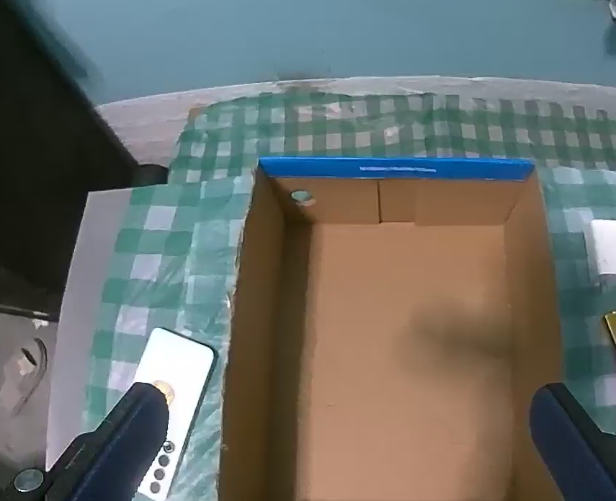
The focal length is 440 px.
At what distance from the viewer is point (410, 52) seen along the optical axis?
0.797 metres

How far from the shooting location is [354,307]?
399 mm

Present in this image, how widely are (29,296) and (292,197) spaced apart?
81.4 cm

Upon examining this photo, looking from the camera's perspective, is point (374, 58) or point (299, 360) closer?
point (299, 360)

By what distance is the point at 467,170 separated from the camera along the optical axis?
0.326 meters

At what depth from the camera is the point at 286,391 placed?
378mm

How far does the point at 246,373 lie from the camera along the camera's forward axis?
1.046 feet

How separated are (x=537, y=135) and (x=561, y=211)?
50.4 cm

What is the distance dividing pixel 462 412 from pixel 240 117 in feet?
2.574

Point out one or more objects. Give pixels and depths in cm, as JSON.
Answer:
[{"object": "white remote", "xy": [173, 384], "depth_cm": 39.4}]

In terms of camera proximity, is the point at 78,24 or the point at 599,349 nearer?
the point at 599,349

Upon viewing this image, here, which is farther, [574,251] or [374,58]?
[374,58]

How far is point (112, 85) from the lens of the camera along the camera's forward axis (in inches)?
36.49

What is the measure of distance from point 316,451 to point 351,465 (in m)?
0.033

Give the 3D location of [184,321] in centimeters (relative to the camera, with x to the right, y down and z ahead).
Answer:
(-12.3, 7.0, 42.2)

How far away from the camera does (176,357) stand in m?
0.404

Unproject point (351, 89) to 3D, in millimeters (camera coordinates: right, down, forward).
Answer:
(90, -347, 906)

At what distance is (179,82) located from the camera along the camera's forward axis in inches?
36.38
